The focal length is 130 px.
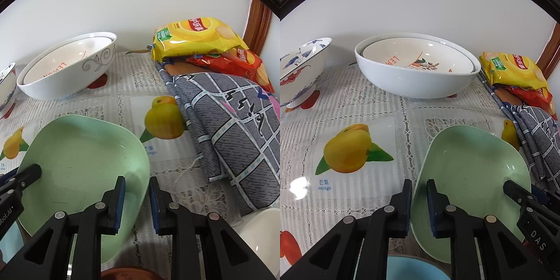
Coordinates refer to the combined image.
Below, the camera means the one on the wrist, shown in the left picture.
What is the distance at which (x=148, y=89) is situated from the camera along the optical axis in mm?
197

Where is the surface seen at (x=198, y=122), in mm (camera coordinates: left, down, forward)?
(-62, -19, 131)

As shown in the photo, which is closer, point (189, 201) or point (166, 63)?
point (189, 201)

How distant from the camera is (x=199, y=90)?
12.7cm

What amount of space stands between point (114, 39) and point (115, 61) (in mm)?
73

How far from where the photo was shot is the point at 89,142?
0.14 meters

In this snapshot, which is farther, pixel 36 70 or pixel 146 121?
pixel 36 70

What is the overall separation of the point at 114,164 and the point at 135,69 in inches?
7.40

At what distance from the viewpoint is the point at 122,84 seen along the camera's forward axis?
0.20 meters

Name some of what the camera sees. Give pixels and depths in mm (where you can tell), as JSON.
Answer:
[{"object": "grey checked cloth", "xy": [242, 129], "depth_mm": 94}, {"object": "white bowl", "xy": [264, 232]}, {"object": "brown dish", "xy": [126, 273]}, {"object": "pale green plate", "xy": [82, 155], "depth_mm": 139}]

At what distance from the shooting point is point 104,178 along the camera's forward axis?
0.13 meters

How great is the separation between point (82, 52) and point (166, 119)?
245 millimetres

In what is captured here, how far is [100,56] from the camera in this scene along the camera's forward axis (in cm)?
14.7

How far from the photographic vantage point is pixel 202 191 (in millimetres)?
121

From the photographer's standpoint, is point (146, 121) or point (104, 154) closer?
point (104, 154)

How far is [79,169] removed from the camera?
0.13 metres

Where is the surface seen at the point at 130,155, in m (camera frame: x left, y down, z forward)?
(0.009, 0.015, 0.134)

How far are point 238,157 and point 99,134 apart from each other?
0.464 ft
